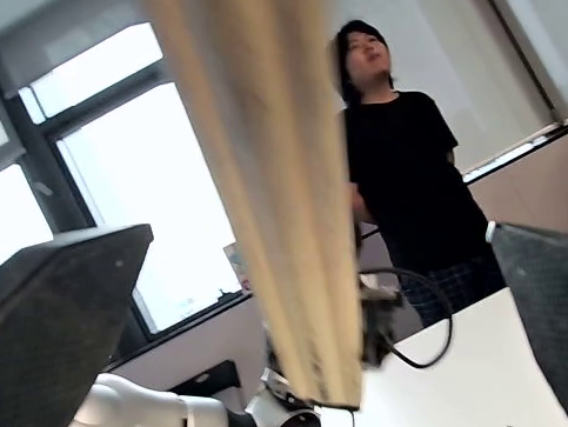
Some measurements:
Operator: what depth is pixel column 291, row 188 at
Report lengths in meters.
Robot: Pixel column 291, row 188 sits about 0.093 meters away.
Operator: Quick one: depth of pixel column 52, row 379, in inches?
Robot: Somewhere near 2.2 inches.
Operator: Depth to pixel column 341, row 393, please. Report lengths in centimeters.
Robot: Maybe 16.9 centimeters.
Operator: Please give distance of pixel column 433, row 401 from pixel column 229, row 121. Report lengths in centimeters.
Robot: Around 64.2 centimeters.
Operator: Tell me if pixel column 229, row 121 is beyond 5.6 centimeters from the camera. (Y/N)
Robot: Y.
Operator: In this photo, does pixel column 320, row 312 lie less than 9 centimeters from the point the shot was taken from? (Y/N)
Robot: N.
